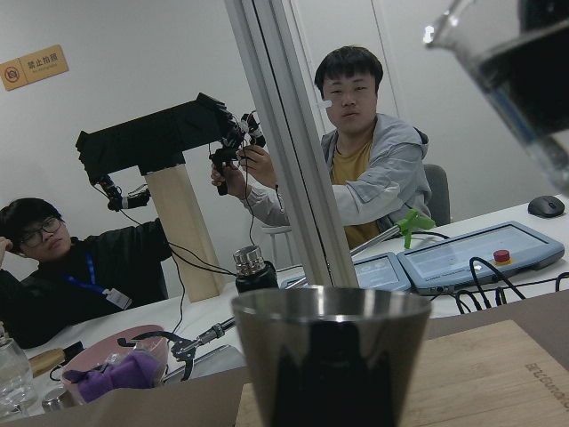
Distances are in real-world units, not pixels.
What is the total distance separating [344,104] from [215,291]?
0.656m

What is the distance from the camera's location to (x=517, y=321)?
19.62 inches

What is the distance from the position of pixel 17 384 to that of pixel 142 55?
2.022 metres

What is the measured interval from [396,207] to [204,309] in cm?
61.8

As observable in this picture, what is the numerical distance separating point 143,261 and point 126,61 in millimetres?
1377

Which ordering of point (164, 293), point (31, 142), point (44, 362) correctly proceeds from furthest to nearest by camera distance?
1. point (31, 142)
2. point (164, 293)
3. point (44, 362)

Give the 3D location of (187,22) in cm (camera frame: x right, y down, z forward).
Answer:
(-53.7, -105.8, 226.4)

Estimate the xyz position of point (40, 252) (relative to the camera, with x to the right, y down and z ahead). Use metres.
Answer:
(-0.783, 0.116, 1.320)

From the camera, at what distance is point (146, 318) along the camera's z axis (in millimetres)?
1185

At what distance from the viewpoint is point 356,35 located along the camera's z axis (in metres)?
2.245

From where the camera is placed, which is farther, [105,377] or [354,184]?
[354,184]

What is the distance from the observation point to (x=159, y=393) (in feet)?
1.894

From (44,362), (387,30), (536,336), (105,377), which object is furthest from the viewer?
(387,30)

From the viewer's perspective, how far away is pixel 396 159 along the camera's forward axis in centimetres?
121.0

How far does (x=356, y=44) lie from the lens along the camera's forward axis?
225.4 centimetres

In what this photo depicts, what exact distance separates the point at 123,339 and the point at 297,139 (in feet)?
1.747

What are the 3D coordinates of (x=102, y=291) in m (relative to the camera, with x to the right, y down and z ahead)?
(-0.602, 0.249, 1.364)

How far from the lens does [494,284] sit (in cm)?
81.0

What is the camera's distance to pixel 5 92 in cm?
235.8

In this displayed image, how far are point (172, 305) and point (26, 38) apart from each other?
1.981 m

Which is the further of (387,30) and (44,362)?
(387,30)

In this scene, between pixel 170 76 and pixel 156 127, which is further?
pixel 170 76

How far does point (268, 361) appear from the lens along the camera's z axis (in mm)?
211
